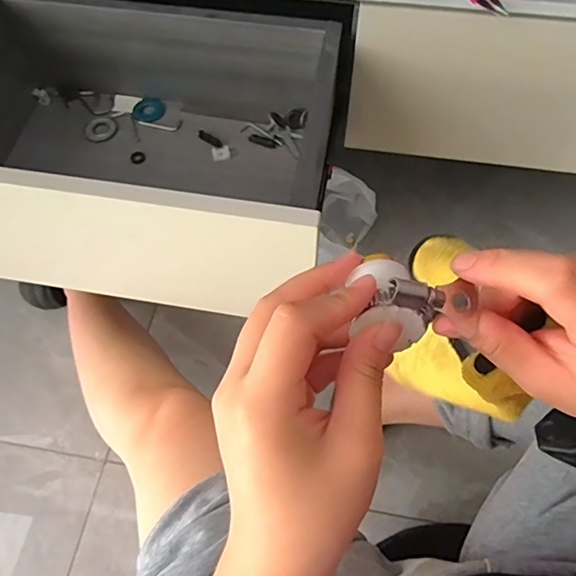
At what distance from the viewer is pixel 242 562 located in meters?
0.192

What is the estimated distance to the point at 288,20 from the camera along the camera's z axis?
22.97 inches

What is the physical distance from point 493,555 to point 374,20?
0.542 meters

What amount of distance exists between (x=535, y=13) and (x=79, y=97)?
0.597 metres

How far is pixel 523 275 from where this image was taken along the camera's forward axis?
7.12 inches

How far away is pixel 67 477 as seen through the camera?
2.402 ft

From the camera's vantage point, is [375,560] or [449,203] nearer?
[375,560]

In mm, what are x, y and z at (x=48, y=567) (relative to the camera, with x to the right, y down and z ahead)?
(-333, 389, 681)

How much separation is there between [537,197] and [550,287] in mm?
869

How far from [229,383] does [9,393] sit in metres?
0.736

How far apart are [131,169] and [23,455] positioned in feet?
1.517

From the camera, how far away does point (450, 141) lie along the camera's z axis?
680 millimetres

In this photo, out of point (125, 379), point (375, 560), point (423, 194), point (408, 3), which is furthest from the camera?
point (423, 194)

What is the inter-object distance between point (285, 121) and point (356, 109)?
0.099 meters

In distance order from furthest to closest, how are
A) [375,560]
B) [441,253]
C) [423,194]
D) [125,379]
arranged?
[423,194] → [125,379] → [375,560] → [441,253]

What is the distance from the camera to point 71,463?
0.740 meters

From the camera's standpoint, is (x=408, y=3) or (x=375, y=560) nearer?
(x=375, y=560)

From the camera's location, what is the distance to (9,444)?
0.748 meters

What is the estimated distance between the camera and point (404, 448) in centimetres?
75.2

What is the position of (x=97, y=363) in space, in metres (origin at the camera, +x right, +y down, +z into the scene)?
(-0.239, 0.094, 0.614)

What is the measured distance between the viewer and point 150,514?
1.587 feet

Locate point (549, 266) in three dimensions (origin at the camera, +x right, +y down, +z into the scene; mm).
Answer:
(94, -8, 177)

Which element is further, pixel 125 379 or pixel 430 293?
pixel 125 379
